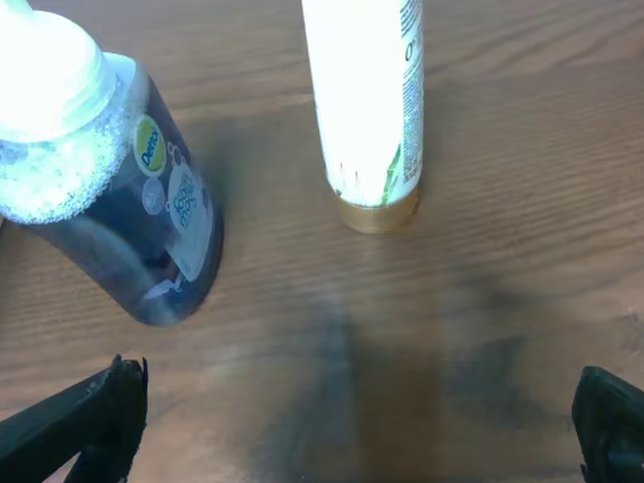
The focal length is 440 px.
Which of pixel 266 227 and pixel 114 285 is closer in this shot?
pixel 114 285

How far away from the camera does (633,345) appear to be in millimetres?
185

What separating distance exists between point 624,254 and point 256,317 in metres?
0.189

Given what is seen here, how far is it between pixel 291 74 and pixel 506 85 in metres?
0.151

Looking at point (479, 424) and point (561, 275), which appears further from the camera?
point (561, 275)

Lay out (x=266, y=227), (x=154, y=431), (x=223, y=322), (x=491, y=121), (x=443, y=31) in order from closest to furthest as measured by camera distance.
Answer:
(x=154, y=431)
(x=223, y=322)
(x=266, y=227)
(x=491, y=121)
(x=443, y=31)

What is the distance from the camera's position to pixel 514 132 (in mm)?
262

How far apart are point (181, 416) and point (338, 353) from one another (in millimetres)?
74

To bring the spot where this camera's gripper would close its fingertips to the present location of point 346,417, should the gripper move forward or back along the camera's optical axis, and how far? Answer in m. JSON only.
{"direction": "forward", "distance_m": 0.092}

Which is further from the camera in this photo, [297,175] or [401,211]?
[297,175]

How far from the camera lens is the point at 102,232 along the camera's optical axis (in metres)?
0.161

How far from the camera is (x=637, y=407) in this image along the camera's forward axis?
69mm

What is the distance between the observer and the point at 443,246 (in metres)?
0.225

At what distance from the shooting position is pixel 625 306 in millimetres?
194

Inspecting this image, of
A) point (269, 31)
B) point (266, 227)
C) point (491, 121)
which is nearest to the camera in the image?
point (266, 227)

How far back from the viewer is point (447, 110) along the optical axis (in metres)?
0.279

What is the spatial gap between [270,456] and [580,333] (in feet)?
0.486

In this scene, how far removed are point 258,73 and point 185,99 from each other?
55mm

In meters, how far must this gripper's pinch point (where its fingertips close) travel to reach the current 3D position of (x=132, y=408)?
0.048

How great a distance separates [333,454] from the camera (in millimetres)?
180

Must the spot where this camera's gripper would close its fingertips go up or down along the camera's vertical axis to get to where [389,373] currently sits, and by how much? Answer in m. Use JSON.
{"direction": "down", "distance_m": 0.025}

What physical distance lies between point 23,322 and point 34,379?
0.034 metres

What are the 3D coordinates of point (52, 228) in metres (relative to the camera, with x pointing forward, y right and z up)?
(0.152, -0.089, 0.004)

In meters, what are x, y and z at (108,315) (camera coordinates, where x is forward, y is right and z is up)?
(0.229, -0.108, -0.038)

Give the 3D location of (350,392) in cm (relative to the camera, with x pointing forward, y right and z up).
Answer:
(19.2, 1.3, -6.7)

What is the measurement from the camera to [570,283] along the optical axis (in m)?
0.204

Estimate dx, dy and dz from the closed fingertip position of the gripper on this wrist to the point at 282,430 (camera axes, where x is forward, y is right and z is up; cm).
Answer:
(9.3, -2.4, -4.6)
